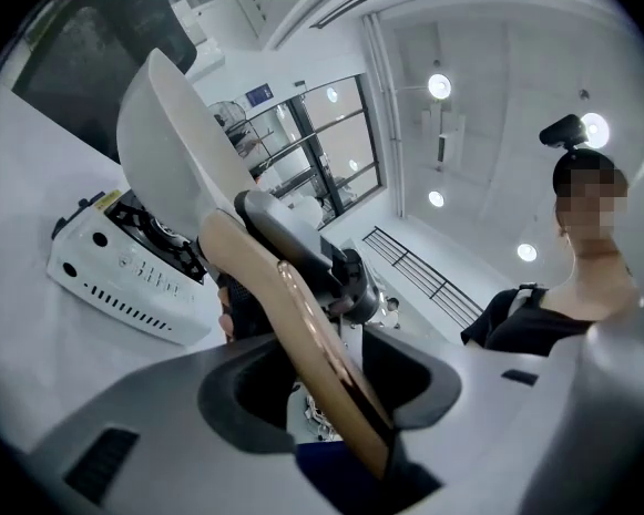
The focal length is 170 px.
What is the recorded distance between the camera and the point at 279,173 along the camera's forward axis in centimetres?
376.1

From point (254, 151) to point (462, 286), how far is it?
6549 millimetres

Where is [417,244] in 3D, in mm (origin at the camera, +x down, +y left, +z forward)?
(-452, -3341, 5385)

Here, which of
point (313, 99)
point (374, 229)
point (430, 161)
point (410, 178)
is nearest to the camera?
point (313, 99)

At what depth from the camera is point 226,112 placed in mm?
2118

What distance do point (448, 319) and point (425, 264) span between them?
6.104 feet

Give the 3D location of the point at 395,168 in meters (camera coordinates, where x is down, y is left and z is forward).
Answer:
(-2.907, -2.386, 4.814)

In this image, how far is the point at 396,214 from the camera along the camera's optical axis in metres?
6.428

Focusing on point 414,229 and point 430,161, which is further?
point 414,229

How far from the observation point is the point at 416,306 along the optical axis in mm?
4442

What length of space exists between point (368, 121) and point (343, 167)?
1579mm

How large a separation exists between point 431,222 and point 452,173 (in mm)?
2105

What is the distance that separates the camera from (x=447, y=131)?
2853 millimetres

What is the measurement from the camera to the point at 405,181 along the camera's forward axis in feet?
17.034

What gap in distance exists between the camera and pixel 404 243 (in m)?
5.602

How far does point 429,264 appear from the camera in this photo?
15.944 feet

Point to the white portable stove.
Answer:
(122,277)
